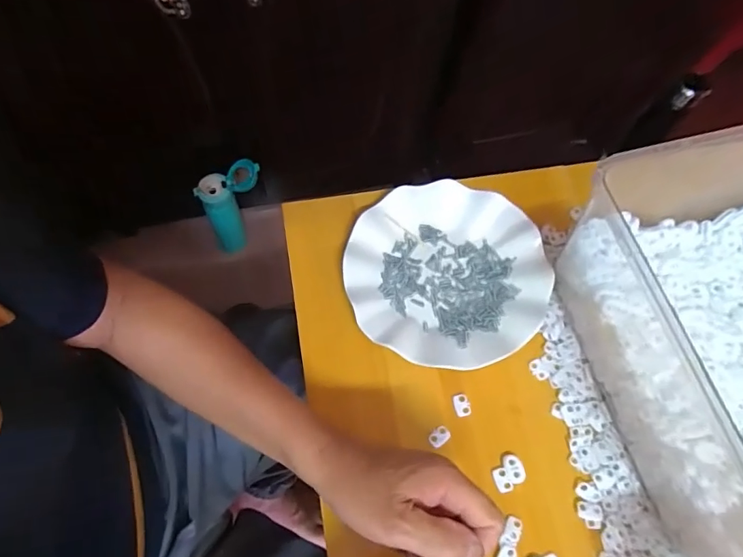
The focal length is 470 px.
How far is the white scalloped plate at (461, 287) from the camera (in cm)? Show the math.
Edges: (342, 275), (554, 275)
Real size ~ 20.0 cm
Size in the image = 554 - 342 = 212 px
Depth = focal length * real size / size in the image = 470 * 20.0 / 212 = 44.3 cm
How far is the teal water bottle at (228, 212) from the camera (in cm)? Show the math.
Edges: (234, 162), (234, 253)
Real size ~ 17.8 cm
Size in the image = 253 - 162 = 91 px
Depth = focal length * real size / size in the image = 470 * 17.8 / 91 = 91.9 cm
